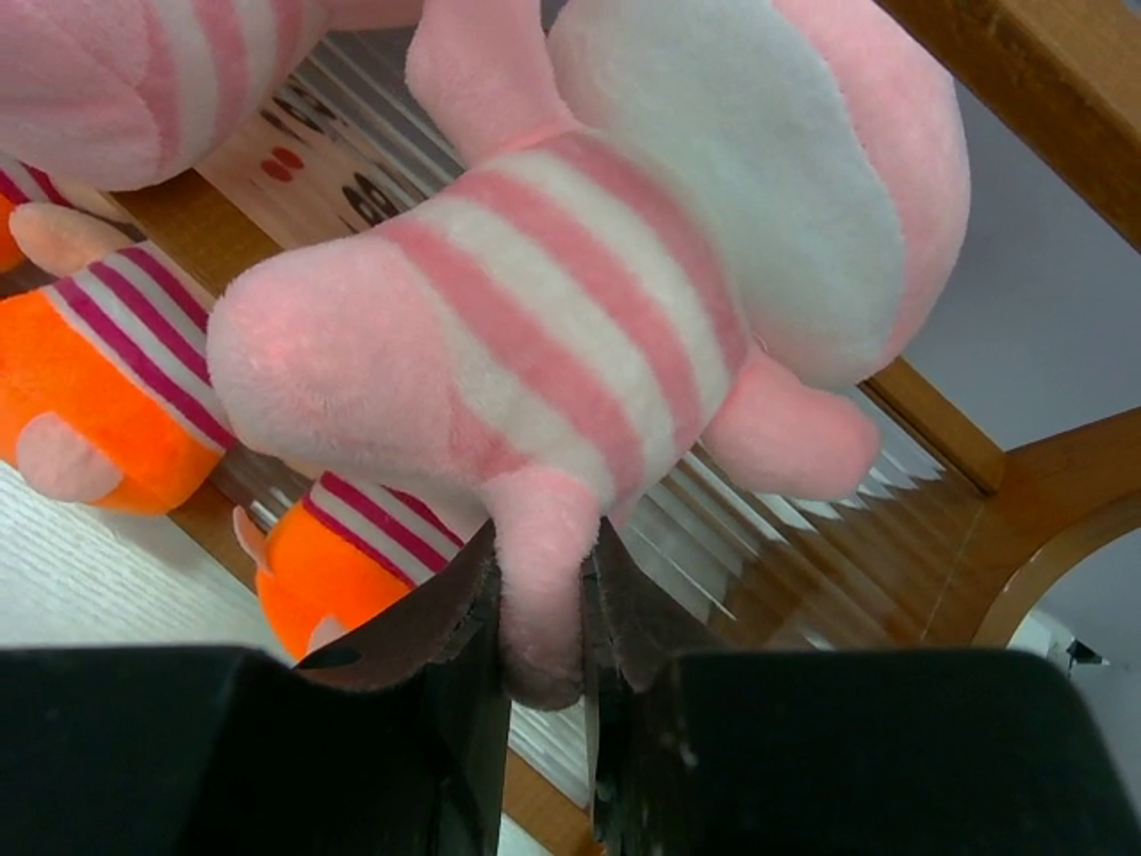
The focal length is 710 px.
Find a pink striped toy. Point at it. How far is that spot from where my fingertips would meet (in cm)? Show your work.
Where the fingertips would meet: pixel (549, 524), depth ≈ 14.9 cm
Pink striped toy: pixel (703, 223), depth ≈ 13.6 cm
Ahead = object depth - fingertip depth = 13.6 - 14.9 = -1.3 cm
Right of the fingertips ≈ 3.0 cm
Down from the fingertips ≈ -6.0 cm
Straight-line distance = √(ahead² + right² + down²) = √((-1.3)² + 3.0² + (-6.0)²) = 6.8 cm
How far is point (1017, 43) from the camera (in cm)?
7.8
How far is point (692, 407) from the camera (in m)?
0.14
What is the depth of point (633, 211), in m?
0.13
